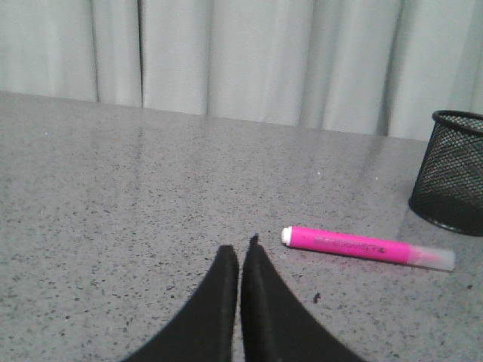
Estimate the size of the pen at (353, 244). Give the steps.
Actual span ~ 13.1 cm
Edges: (281, 234), (453, 260)
Span in pixels = sqrt((453 - 281)**2 + (260 - 234)**2) = 174 px
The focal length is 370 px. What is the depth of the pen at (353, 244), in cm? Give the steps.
Distance from the camera = focal length * actual span / span in pixels = 370 * 13.1 / 174 = 27.9 cm
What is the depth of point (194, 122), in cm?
57.3
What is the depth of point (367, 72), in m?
0.602
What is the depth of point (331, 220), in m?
0.341
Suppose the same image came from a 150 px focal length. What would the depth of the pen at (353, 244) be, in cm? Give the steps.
Distance from the camera = focal length * actual span / span in pixels = 150 * 13.1 / 174 = 11.3 cm
